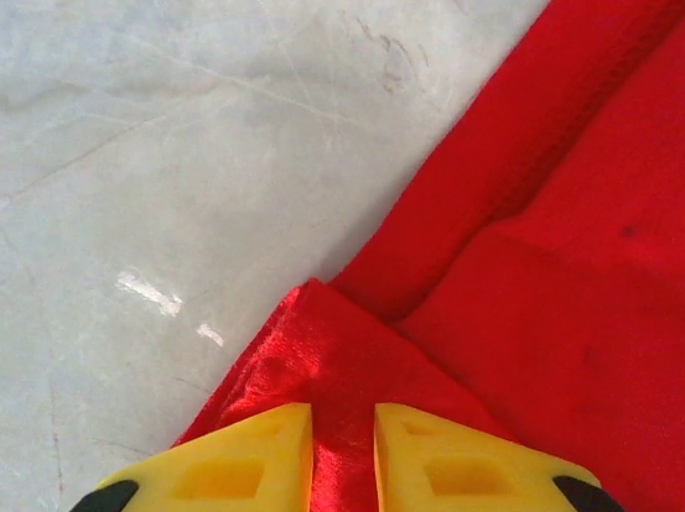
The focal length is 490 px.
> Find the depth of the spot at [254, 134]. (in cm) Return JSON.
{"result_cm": 9.0}
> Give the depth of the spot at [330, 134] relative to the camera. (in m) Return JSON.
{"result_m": 0.090}
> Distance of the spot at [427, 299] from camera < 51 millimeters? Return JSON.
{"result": false}
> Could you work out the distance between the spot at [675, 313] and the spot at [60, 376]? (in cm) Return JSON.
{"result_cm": 12.9}
